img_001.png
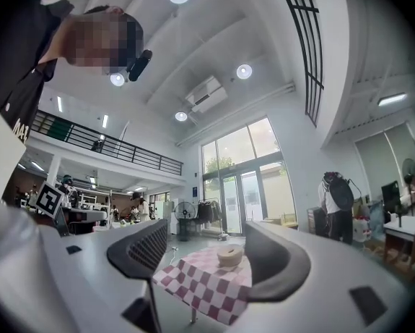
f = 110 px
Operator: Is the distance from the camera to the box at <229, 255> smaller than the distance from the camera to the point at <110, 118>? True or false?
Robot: true
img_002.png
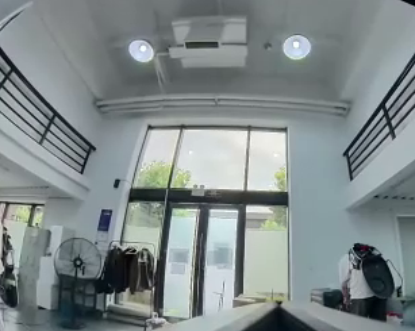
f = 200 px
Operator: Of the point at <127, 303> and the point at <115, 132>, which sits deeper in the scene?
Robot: the point at <115, 132>
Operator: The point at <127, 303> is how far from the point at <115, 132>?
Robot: 13.1 ft
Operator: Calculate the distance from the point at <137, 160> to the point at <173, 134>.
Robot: 3.6 ft
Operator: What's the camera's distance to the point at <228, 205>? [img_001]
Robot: 13.5 ft
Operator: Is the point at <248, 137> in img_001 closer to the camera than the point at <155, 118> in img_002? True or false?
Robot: true
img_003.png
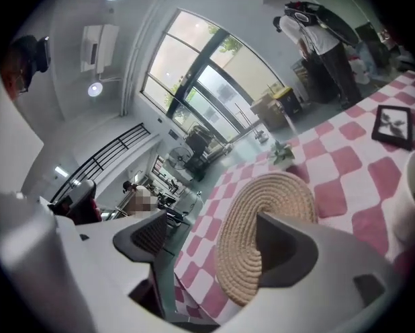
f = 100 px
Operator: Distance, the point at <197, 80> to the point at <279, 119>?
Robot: 8.5 ft
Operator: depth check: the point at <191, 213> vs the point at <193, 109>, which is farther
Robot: the point at <193, 109>
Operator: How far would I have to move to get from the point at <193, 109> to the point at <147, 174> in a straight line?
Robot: 21.4 ft
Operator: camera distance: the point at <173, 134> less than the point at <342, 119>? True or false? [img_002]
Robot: false
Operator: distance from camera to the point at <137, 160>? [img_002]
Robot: 16.7 ft
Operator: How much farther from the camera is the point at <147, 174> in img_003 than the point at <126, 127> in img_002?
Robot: 6.4 ft
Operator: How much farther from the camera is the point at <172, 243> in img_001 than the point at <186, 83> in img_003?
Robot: 1.5 ft
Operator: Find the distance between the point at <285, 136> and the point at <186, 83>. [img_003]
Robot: 10.4 ft
